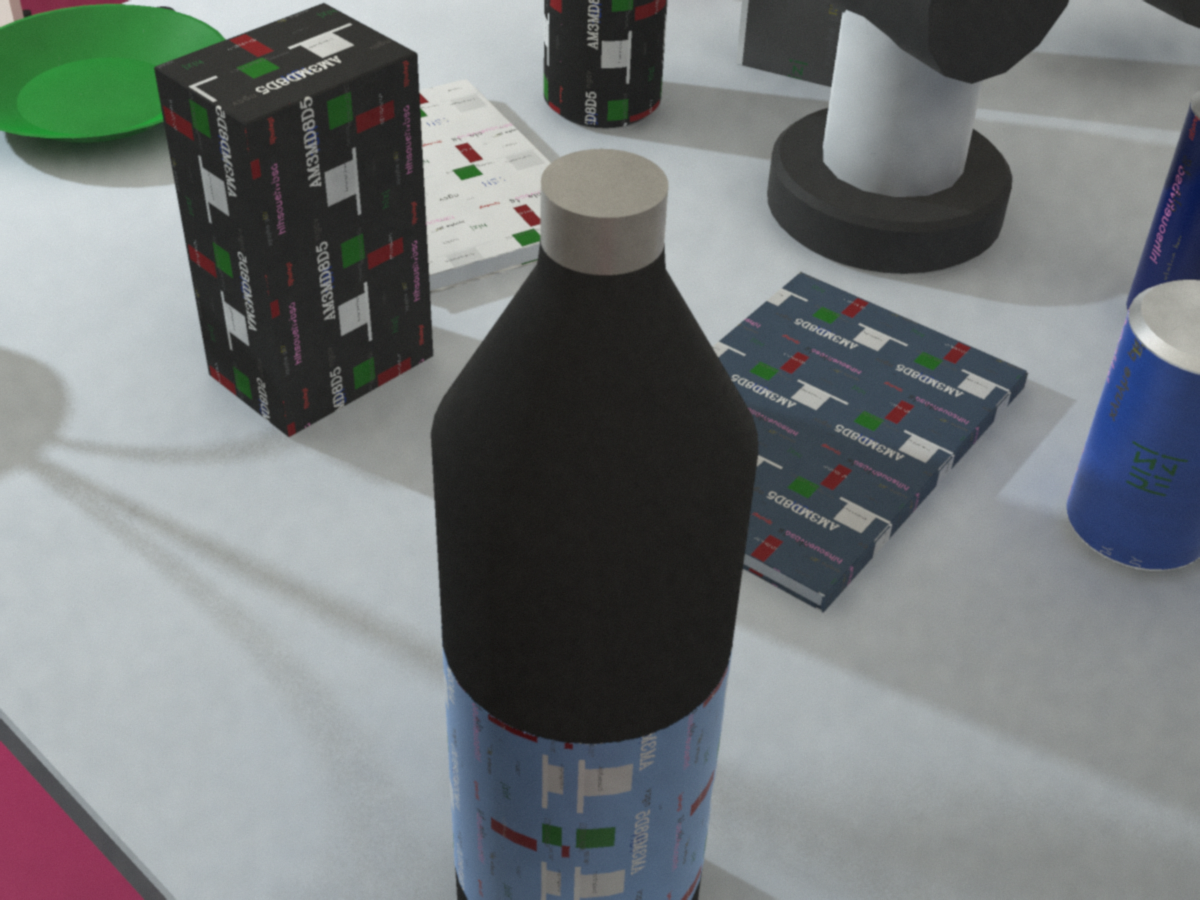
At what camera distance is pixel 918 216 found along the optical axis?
85.6 cm

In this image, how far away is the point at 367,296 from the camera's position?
74.4cm

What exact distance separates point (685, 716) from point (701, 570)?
6.0 cm

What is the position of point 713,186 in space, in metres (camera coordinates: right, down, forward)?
(0.069, -0.161, 0.937)

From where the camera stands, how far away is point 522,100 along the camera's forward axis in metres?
1.008

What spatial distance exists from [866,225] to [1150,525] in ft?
0.830

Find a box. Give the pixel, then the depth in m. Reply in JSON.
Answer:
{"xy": [302, 210], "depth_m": 0.685}

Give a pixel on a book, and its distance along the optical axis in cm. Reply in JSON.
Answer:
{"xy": [849, 427], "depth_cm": 75.7}

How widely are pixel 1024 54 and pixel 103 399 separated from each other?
1.682 feet

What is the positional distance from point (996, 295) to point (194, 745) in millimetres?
502

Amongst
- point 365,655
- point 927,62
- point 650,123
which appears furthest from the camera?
point 650,123

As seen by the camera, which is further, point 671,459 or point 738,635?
point 738,635

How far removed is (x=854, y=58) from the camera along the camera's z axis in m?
0.835

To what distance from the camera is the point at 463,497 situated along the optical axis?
39.0 cm

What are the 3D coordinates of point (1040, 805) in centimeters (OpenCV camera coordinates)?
(17.4, 14.1, 60.6)

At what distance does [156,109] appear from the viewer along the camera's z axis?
3.206ft

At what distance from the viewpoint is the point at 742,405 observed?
0.408m

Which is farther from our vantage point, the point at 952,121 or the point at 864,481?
the point at 952,121

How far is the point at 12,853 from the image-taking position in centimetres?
160.2
